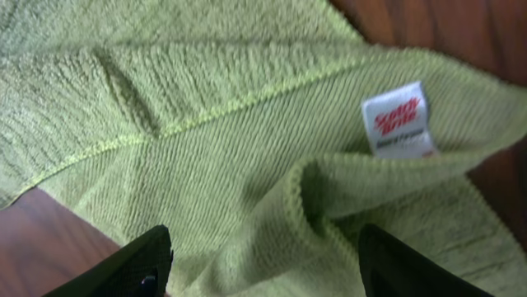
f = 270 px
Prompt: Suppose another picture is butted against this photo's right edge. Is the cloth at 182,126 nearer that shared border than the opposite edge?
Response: no

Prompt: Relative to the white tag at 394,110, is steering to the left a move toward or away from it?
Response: away from

